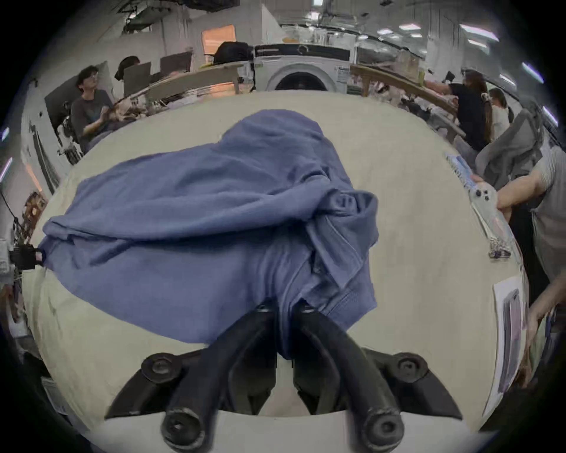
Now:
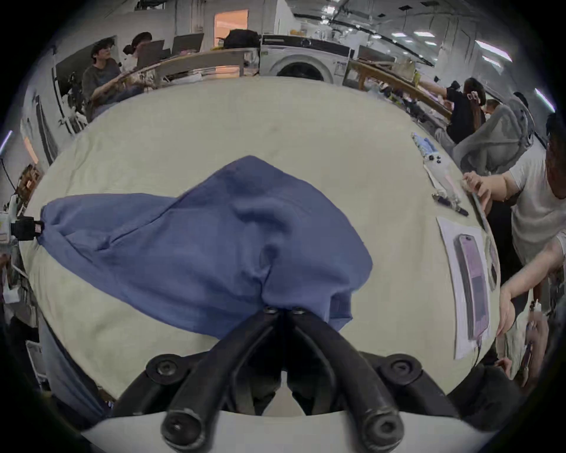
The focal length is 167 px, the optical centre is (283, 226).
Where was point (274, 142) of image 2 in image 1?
hidden
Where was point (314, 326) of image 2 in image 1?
on the gripper
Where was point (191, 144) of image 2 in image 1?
hidden
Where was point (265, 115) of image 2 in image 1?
hidden
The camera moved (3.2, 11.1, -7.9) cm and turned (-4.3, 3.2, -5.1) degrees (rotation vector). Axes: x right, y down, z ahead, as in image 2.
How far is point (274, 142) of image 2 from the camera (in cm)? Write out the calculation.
Match in image 1: hidden, so can't triangulate
Estimated depth ≈ 23.2 cm
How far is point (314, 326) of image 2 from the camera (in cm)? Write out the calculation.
Match in image 1: it moves with the camera, so can't triangulate
Estimated depth ≈ 7.2 cm
